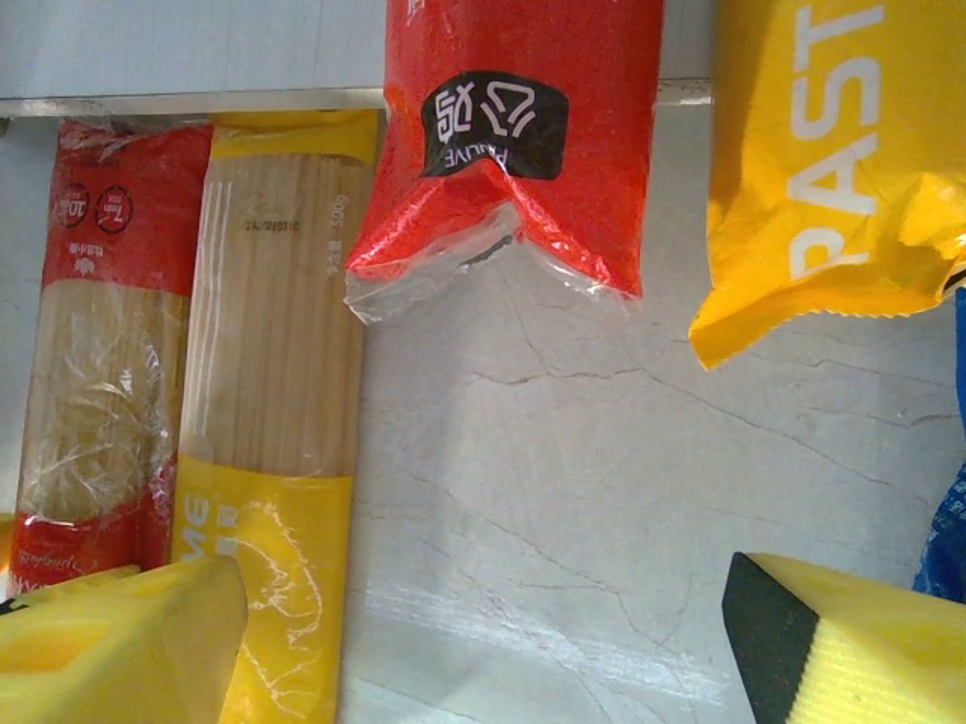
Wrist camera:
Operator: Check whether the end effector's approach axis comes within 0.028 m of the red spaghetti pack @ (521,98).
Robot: No.
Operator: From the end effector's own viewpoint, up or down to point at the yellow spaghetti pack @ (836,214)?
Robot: Up.
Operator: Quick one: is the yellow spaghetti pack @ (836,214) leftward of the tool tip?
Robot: No.
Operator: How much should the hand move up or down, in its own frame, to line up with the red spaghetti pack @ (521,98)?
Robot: 0.068 m up.
